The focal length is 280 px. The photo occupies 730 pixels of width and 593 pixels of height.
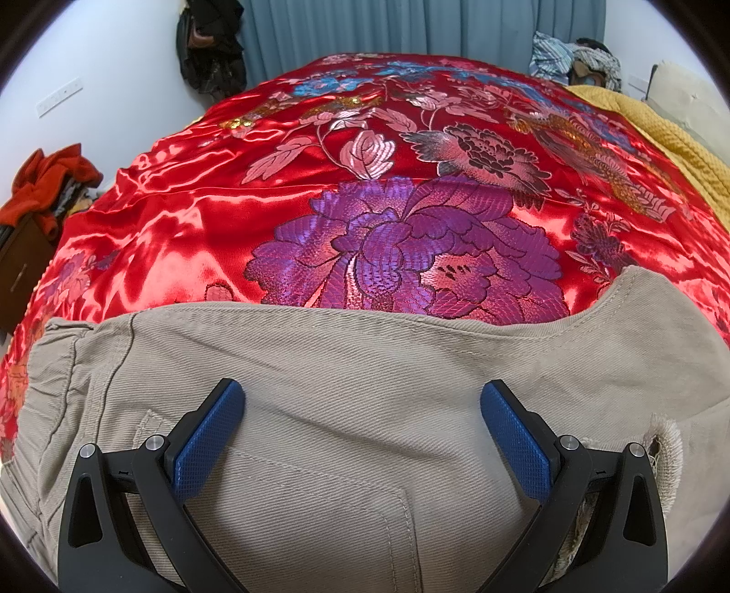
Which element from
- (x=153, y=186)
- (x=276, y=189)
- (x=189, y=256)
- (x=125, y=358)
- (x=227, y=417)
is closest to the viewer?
(x=227, y=417)

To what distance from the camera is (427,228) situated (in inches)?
5.87

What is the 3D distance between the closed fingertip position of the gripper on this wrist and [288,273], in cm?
6.2

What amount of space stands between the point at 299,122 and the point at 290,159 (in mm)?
94

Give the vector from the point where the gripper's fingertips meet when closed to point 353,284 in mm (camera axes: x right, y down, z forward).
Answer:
(-4, -42, 1)

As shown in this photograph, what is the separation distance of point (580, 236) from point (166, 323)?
10.03 inches

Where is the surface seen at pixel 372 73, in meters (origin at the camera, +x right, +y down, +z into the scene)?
(0.027, -0.546, 0.513)

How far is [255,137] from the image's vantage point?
259 millimetres

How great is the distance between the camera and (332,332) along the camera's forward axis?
0.111 metres

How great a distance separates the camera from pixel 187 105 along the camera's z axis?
1.421 meters

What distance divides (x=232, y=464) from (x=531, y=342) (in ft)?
0.429

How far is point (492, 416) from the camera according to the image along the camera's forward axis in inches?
3.39

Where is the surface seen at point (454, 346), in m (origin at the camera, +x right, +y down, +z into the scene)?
(0.037, 0.019, 0.108)

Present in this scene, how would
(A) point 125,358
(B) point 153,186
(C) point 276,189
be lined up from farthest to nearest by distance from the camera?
(B) point 153,186 → (C) point 276,189 → (A) point 125,358

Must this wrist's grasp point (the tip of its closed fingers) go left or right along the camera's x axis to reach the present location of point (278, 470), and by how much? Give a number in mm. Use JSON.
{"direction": "left", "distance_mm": 28}

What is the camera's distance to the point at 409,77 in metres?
0.415

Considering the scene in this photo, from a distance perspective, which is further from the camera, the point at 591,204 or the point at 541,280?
the point at 591,204

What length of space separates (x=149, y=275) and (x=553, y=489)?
0.735ft

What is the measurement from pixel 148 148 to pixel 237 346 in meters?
2.069

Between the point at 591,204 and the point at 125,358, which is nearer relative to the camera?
the point at 125,358

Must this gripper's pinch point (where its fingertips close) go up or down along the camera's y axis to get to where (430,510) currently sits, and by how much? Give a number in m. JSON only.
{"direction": "down", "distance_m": 0.032}

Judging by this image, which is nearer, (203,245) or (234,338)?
(234,338)

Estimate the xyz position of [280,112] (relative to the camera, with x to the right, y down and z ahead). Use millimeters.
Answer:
(-105, -243, 294)

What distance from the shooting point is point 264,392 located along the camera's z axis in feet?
0.325

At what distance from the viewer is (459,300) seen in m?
0.125

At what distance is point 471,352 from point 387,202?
10.2cm

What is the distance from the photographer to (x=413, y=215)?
0.155 m
